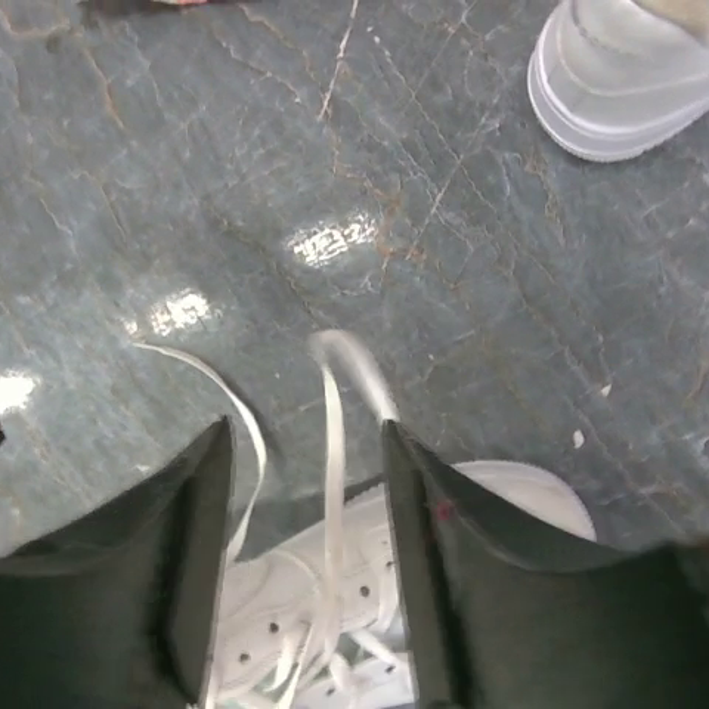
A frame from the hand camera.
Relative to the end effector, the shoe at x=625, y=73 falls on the right.
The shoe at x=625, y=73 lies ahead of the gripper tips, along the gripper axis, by 124 millimeters.
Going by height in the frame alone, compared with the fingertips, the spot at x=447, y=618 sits lower.
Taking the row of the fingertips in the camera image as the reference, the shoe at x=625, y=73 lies above it.
